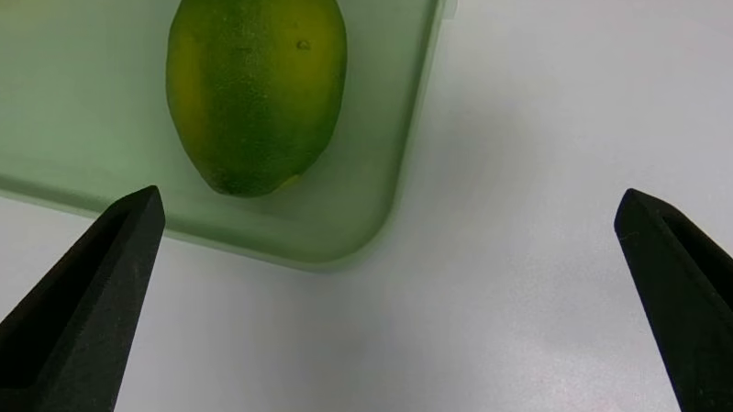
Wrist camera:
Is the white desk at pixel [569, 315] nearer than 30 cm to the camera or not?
Yes
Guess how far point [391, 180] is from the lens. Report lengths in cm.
24.3
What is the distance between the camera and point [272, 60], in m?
0.185
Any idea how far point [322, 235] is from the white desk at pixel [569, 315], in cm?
10.3
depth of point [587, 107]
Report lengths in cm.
23.6
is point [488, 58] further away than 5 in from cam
Yes
